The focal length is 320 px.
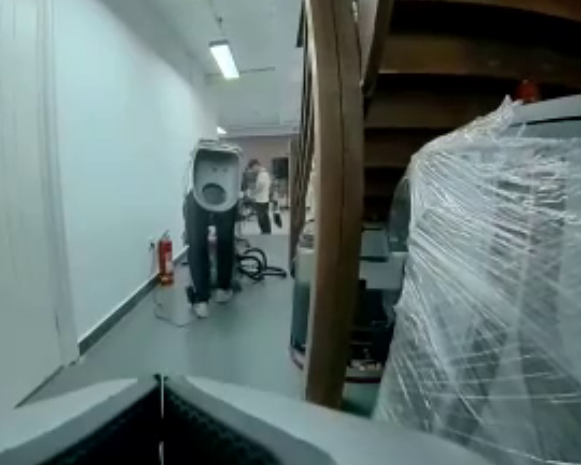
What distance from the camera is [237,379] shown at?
1.77m

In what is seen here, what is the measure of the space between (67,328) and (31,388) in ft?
1.36

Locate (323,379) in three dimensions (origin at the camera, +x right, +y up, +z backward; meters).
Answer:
(0.179, -0.667, -1.500)

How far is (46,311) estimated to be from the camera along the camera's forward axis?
4.528 ft

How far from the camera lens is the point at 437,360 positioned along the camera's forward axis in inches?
23.57

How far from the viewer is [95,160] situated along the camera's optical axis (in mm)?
1846

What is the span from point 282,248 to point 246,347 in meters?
2.45

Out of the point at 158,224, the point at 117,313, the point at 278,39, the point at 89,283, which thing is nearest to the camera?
the point at 89,283

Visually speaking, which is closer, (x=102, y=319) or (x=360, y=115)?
(x=360, y=115)

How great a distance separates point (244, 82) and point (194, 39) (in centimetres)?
115.4

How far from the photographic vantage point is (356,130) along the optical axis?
4.279ft

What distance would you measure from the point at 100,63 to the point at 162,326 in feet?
6.67

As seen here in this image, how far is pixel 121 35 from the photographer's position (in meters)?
2.10

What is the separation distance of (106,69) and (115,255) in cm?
142.6

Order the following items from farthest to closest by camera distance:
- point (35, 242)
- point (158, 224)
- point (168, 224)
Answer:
point (168, 224), point (158, 224), point (35, 242)

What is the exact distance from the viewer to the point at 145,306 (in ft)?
8.47

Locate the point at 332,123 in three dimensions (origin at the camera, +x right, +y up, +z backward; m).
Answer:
(0.178, 0.420, -1.297)

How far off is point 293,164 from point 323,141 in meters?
2.29

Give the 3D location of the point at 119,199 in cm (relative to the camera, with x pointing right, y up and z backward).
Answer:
(-128.6, 25.5, -222.7)

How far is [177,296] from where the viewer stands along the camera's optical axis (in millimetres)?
2878

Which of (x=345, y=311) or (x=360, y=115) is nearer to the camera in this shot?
(x=360, y=115)

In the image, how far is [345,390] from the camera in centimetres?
176.6
